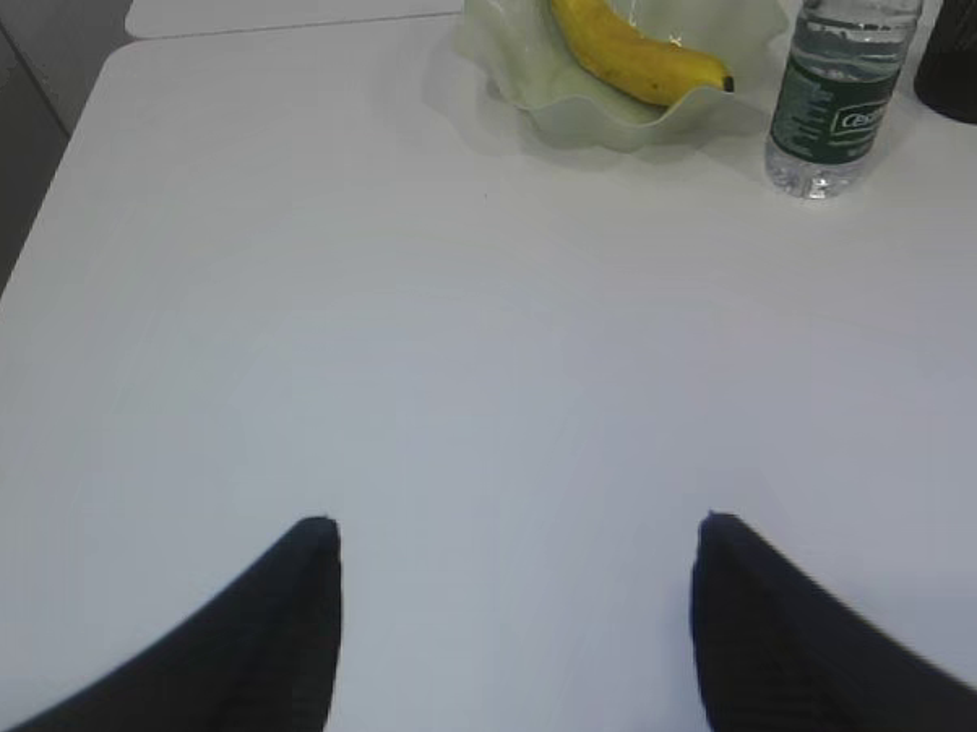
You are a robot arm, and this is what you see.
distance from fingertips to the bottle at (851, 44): 16 in.
